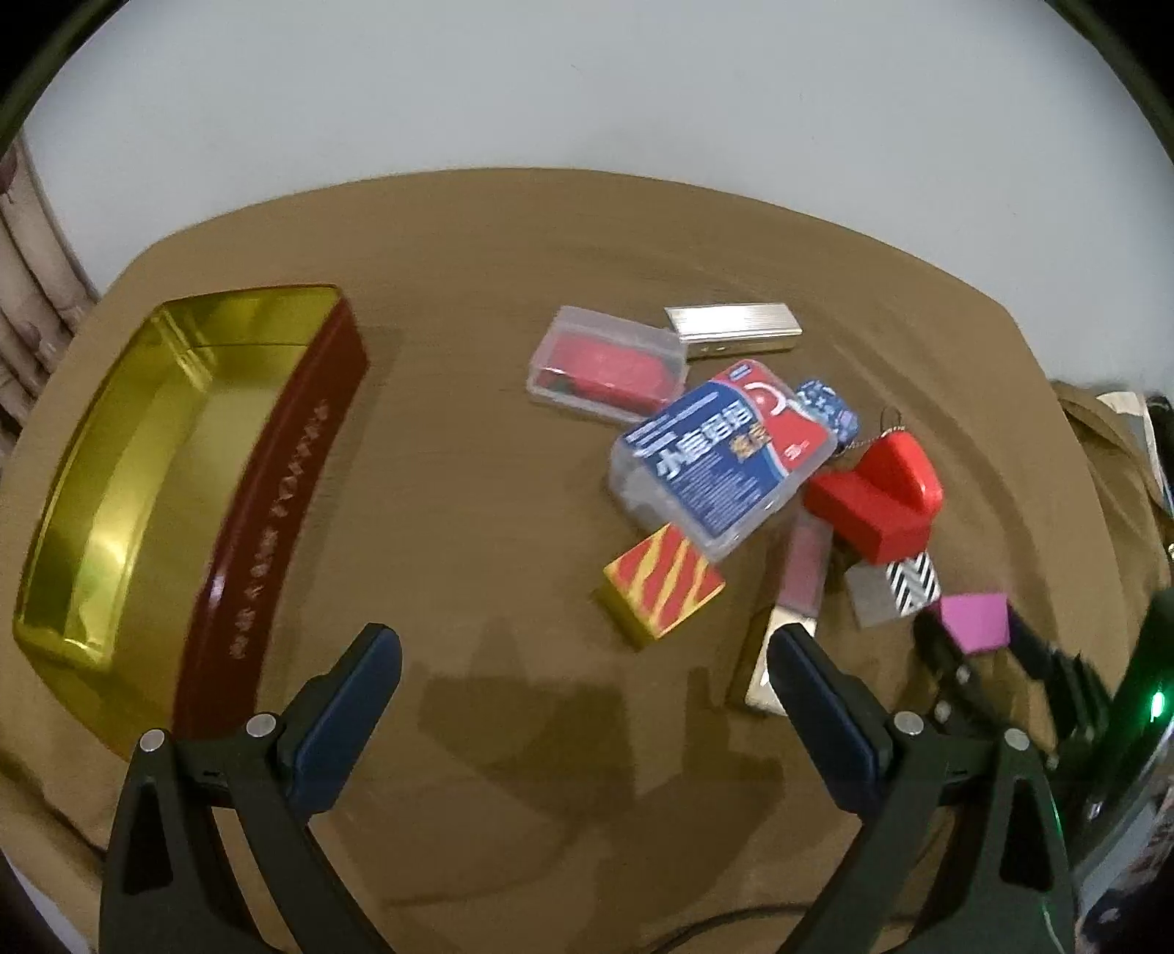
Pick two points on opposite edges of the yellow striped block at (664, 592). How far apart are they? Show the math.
Physical size ≈ 2.9 cm
Edges: (631, 549), (685, 619)
Size in pixels = √((685 − 631)² + (619 − 549)²) = 88 px
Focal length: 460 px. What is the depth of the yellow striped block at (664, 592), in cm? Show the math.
Depth = focal length × physical size / size in pixels = 460 × 2.9 / 88 = 15.2 cm
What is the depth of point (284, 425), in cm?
15.5
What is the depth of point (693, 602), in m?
0.14
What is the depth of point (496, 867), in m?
0.12
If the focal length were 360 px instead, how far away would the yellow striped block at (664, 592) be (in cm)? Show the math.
Depth = focal length × physical size / size in pixels = 360 × 2.9 / 88 = 11.9 cm
